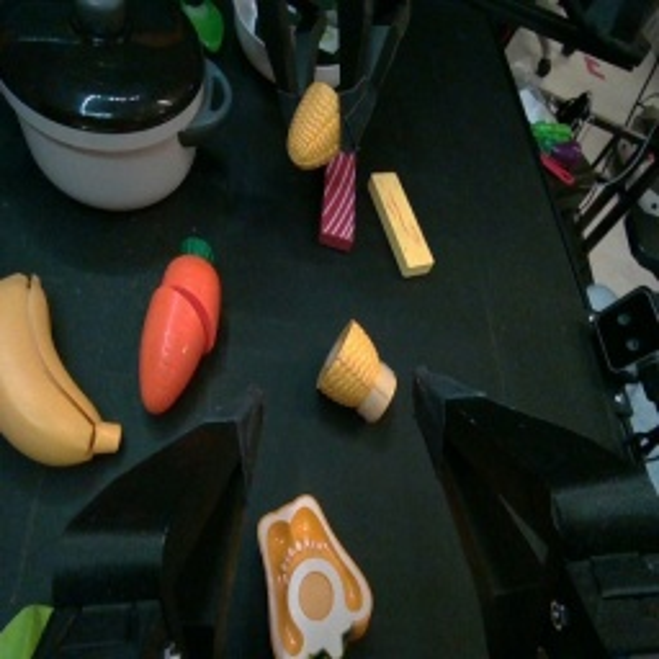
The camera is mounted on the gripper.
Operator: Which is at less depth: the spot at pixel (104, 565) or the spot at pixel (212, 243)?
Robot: The spot at pixel (104, 565).
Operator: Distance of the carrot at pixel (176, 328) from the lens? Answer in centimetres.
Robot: 20.8 cm.
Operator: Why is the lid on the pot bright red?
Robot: The lid on the pot isn't red; it is black.
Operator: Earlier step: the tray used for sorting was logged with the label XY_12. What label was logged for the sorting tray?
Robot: The sorting tray was logged with the label XY_12.
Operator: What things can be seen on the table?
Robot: Toy foods, blocks, a lidded pot and a bowl
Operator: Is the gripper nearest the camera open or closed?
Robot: Open
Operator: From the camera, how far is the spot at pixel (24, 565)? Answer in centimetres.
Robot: 17.7 cm.
